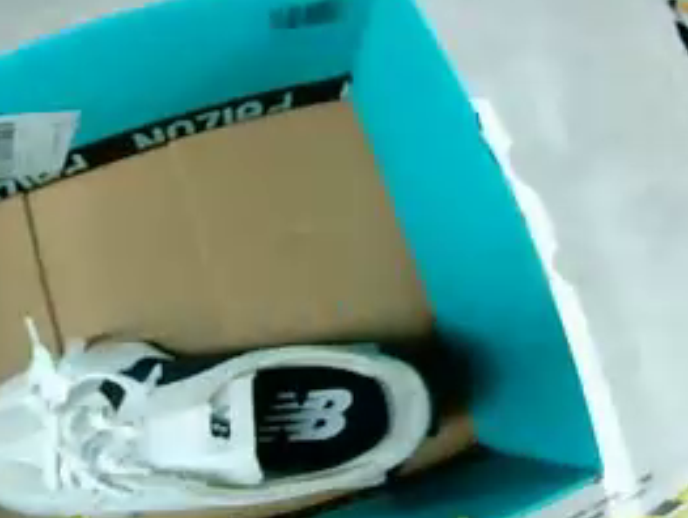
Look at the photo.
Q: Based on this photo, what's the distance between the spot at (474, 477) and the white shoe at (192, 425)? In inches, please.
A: 6.3
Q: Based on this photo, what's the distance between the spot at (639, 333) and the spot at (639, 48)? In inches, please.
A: 36.3
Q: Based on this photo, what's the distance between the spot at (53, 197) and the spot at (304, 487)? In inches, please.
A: 10.7
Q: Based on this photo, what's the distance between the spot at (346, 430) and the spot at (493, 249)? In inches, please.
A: 5.2
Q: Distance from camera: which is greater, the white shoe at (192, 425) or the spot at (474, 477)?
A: spot at (474, 477)
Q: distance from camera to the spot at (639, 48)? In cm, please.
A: 152.0
